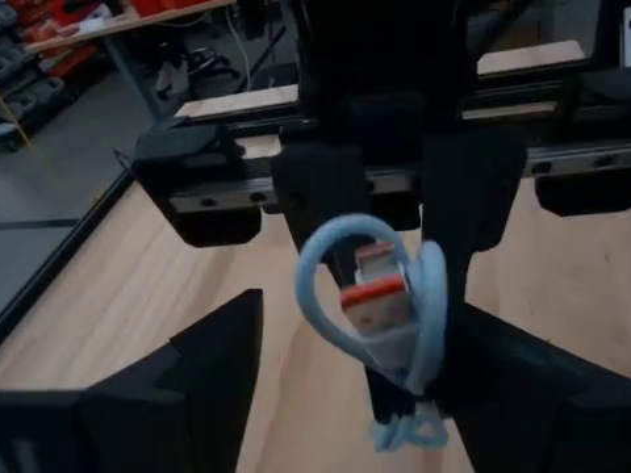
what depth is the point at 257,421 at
The point at 257,421 sits about 36.3 centimeters away.

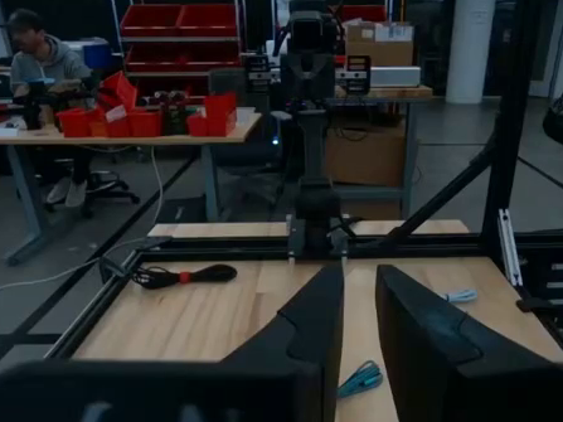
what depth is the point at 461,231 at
The point at 461,231 sits about 92.0 centimeters away.

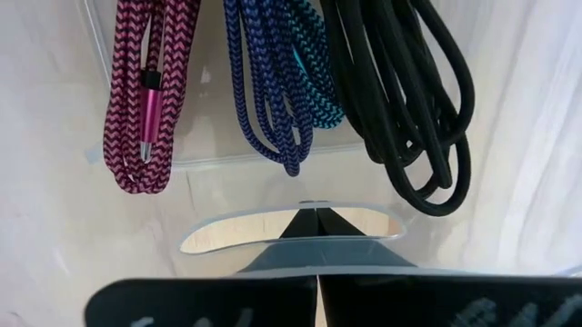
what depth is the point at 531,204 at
The point at 531,204 sits about 17.2 centimeters away.

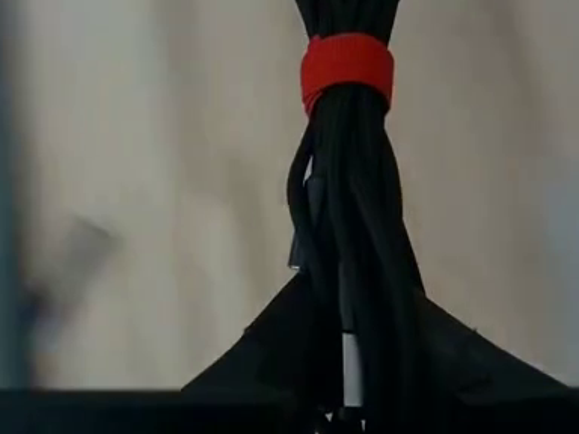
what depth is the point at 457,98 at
The point at 457,98 sits about 30.1 centimeters away.

